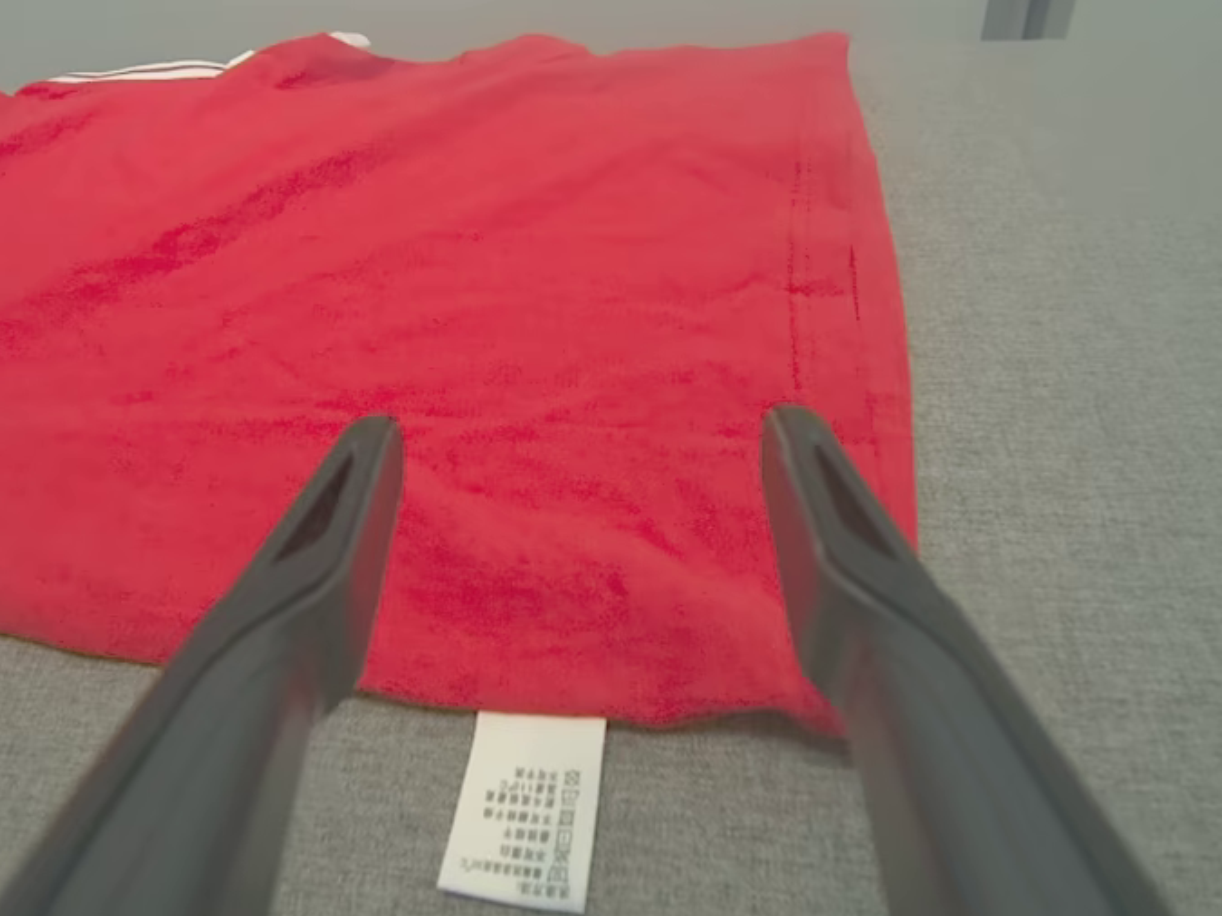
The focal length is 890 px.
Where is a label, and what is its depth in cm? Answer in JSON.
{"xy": [518, 813], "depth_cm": 15.0}
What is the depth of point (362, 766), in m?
0.160
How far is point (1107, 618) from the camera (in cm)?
17.1
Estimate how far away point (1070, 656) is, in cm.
16.6
